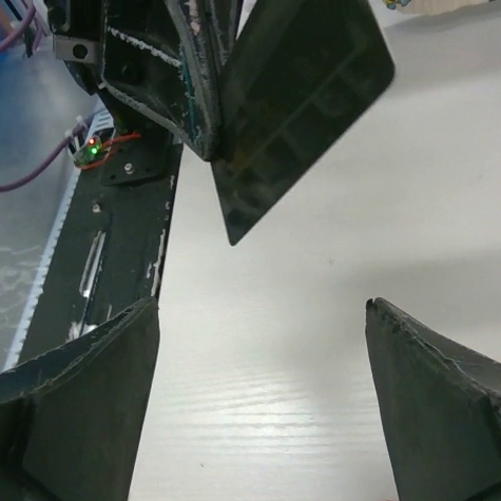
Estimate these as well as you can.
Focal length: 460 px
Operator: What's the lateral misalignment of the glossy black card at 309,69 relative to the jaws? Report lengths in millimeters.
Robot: right: 12
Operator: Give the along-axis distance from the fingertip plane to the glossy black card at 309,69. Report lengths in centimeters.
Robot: 1.8
